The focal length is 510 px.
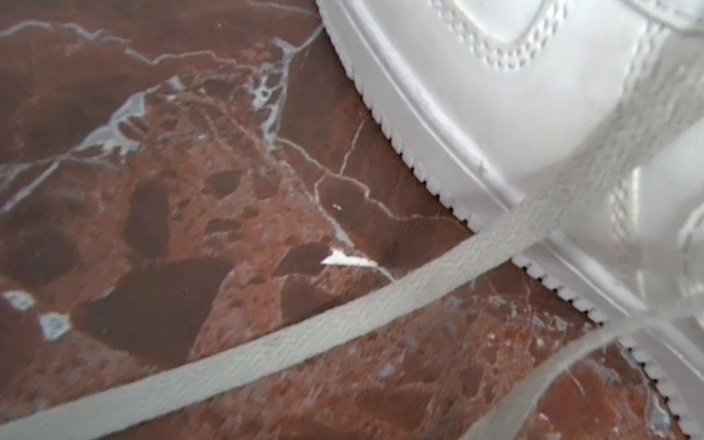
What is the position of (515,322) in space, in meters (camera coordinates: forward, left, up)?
(0.124, -0.042, -0.025)

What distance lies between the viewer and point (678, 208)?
69 millimetres

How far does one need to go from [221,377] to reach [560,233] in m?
0.080

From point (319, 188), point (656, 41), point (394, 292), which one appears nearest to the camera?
point (656, 41)

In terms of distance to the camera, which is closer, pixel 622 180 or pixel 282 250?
pixel 622 180

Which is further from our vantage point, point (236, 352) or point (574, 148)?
point (236, 352)

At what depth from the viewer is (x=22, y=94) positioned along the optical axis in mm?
151

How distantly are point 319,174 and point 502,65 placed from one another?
0.061 m

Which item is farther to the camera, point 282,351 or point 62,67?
point 62,67

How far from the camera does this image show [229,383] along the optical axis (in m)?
0.121

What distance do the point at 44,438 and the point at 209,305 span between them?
1.50 inches

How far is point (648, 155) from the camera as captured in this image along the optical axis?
7.2 centimetres

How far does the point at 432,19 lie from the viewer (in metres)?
0.104

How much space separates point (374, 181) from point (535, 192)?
5.4 cm

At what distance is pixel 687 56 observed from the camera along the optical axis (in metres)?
0.067

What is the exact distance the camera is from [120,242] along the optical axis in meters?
0.135

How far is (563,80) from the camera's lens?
8.3 cm

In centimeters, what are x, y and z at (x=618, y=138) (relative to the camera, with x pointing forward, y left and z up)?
(7.4, -4.2, 1.2)

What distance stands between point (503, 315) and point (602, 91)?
0.064 metres

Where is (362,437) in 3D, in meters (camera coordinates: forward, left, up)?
(0.116, -0.003, -0.046)

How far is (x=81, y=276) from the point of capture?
13.3cm

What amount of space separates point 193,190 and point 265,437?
6.0 centimetres

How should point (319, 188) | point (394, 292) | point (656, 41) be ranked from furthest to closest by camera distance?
point (319, 188) > point (394, 292) > point (656, 41)
